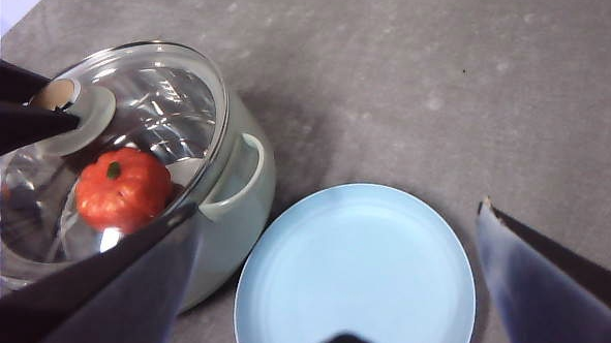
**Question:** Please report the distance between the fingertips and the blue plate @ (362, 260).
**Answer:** 30.0 centimeters

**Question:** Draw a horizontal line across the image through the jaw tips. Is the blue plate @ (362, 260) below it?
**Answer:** Yes

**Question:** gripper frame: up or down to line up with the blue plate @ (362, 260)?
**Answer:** Down

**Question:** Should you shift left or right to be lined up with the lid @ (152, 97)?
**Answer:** Left

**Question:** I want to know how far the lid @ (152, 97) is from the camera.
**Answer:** 47.3 centimeters

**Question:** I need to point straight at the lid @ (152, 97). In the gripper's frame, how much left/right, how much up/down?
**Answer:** Left by 18.8 centimeters, down by 7.3 centimeters

